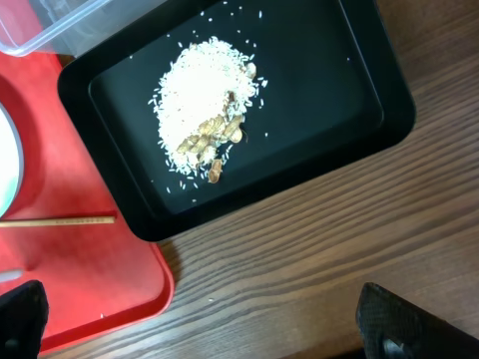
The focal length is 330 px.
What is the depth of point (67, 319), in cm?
40.8
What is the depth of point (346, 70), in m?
0.28
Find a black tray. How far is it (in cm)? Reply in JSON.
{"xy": [336, 115], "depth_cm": 29.4}
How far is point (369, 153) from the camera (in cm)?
27.0
